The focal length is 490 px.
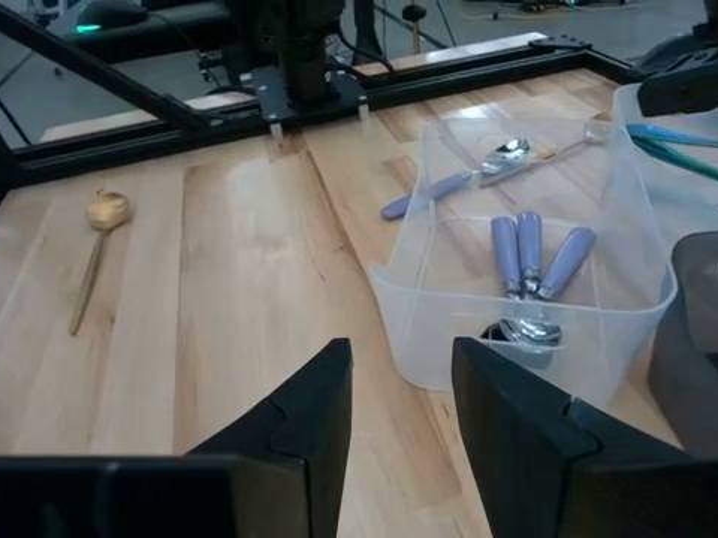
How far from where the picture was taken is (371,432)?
0.261m

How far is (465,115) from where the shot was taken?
0.560 metres

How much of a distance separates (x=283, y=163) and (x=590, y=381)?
1.238 feet

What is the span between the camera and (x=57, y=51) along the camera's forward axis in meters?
0.478

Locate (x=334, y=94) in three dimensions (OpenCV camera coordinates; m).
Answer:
(-0.029, -0.210, 0.585)

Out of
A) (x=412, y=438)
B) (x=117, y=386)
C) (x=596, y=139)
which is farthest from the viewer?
(x=596, y=139)

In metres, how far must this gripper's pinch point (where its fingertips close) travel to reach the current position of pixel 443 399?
0.175

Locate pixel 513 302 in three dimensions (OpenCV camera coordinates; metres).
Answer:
(0.068, 0.015, 0.211)

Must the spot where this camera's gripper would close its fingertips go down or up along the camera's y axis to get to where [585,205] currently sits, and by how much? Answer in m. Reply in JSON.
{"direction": "up", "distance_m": 0.072}

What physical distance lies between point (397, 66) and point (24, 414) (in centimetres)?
60.9

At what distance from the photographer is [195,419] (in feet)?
0.915

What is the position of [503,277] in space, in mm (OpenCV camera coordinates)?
(99, 6, 332)

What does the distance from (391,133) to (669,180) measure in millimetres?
276

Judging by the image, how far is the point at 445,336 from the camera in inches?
9.49

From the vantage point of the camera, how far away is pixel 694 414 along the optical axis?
8.64 inches

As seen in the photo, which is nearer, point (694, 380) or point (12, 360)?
point (694, 380)

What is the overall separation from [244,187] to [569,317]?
35.9 cm

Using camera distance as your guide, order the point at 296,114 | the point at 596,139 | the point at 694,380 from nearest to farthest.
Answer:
the point at 694,380 < the point at 596,139 < the point at 296,114

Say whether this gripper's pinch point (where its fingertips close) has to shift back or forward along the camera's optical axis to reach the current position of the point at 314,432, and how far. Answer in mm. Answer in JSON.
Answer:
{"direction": "back", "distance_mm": 45}

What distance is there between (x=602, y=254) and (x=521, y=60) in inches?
15.38

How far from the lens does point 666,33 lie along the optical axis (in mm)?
3018

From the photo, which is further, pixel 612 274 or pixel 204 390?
pixel 612 274

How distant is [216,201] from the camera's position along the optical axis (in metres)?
0.470

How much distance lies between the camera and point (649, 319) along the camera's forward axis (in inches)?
7.92

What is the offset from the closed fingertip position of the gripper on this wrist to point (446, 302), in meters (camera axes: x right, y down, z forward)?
(0.029, -0.004, 0.113)

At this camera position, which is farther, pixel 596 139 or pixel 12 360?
pixel 596 139

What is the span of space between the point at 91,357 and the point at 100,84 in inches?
12.56
